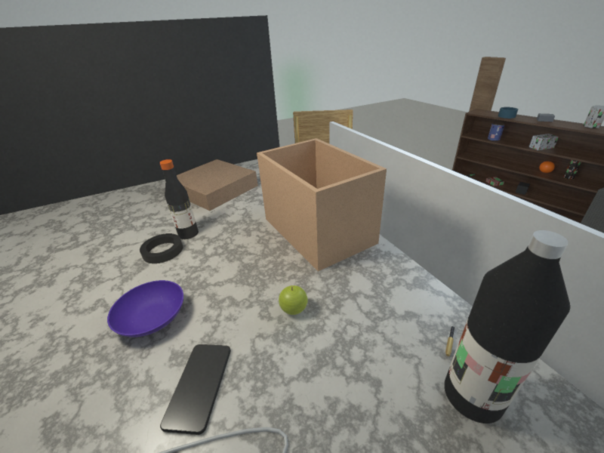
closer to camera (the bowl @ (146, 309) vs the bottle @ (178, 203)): the bowl
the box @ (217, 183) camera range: 106.9 cm
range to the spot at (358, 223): 75.2 cm
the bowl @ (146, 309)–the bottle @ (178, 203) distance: 29.5 cm
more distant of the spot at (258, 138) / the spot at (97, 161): the spot at (258, 138)
